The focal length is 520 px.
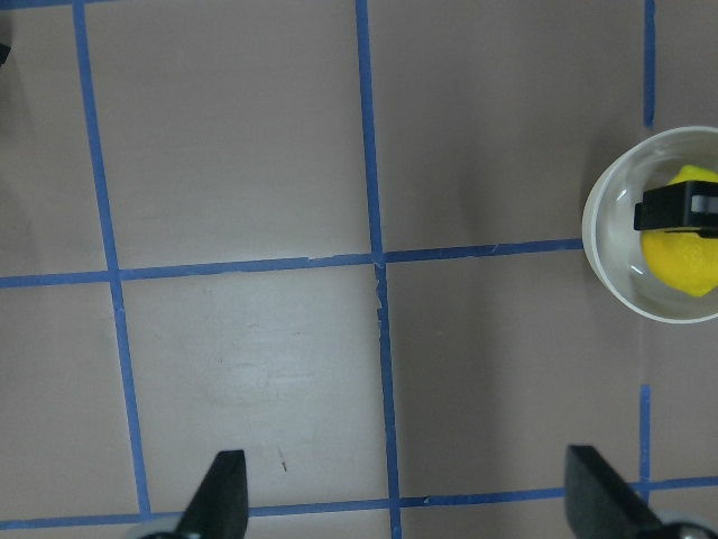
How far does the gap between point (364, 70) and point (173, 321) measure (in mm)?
285

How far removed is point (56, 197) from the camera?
0.47 m

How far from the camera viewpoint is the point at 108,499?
1.664 ft

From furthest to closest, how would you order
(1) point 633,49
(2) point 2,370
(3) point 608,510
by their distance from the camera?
(2) point 2,370
(1) point 633,49
(3) point 608,510

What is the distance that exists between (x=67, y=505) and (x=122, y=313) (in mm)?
204

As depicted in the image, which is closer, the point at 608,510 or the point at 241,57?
the point at 608,510

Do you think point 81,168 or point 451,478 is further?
point 451,478

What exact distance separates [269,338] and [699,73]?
0.45m

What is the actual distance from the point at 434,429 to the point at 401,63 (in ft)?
1.10

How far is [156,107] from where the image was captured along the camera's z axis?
45.5 cm

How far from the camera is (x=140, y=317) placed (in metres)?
0.48

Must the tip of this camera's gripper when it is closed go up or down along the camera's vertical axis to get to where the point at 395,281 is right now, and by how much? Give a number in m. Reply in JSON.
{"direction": "up", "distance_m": 0.049}

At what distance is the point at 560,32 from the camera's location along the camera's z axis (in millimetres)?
446

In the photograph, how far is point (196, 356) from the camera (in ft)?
1.60

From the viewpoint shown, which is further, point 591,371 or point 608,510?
point 591,371

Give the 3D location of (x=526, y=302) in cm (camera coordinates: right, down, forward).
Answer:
(15.2, 2.9, 48.0)

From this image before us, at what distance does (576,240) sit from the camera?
1.549ft

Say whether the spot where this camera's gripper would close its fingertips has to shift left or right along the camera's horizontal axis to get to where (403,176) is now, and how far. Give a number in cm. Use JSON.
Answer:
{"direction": "right", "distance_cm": 2.4}

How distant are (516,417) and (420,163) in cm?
25.5

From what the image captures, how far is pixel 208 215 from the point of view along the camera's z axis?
0.47m

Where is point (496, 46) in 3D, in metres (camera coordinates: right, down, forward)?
(0.116, -0.194, 0.448)

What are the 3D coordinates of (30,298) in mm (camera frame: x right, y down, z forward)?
(-306, 24, 479)

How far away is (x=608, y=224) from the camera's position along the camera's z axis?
1.511 feet

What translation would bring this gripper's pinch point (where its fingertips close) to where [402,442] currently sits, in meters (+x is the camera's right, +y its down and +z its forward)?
(0.026, 0.107, 0.339)

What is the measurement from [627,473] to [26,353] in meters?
0.58

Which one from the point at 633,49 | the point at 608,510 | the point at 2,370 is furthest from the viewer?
the point at 2,370

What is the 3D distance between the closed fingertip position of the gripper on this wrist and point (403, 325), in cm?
32.4
